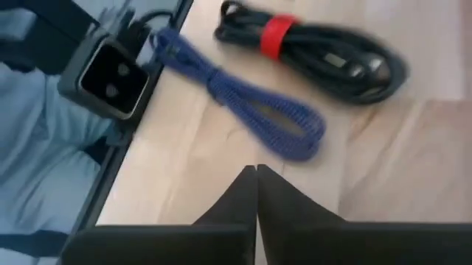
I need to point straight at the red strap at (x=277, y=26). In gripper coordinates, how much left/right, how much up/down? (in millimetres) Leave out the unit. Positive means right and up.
+14, +66
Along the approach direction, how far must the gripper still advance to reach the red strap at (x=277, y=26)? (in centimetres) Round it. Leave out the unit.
5
